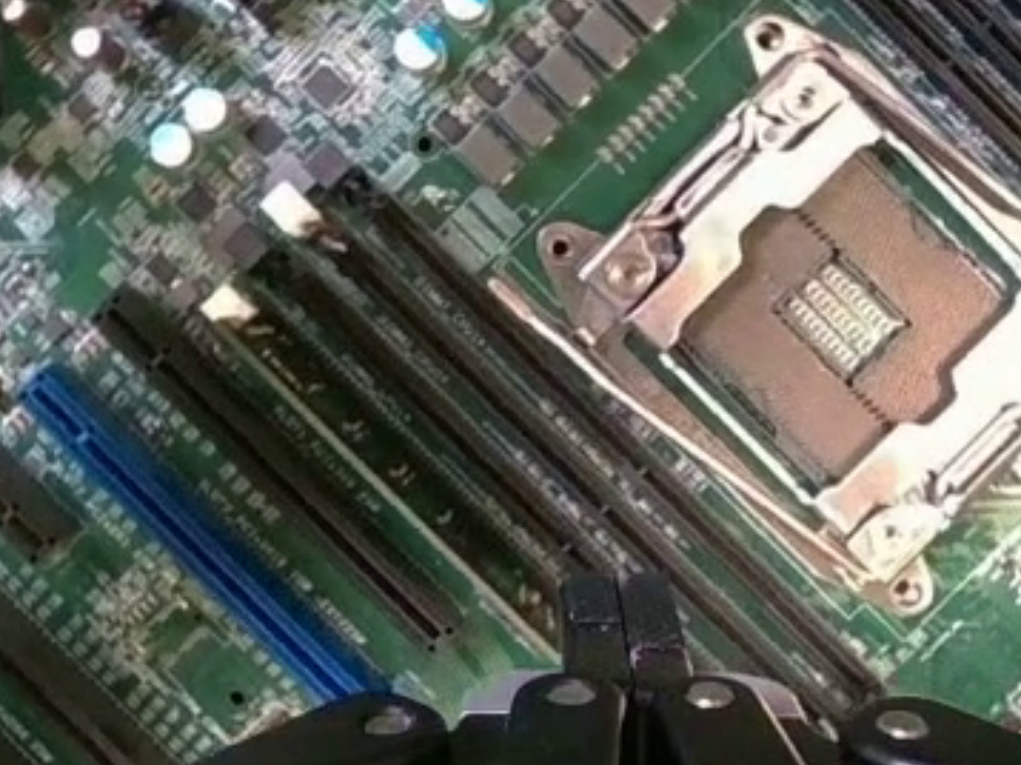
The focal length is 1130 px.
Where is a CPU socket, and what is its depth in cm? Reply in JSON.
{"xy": [848, 306], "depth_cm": 21.3}
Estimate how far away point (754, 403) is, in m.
0.21
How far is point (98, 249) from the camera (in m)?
0.22
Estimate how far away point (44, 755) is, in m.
0.22
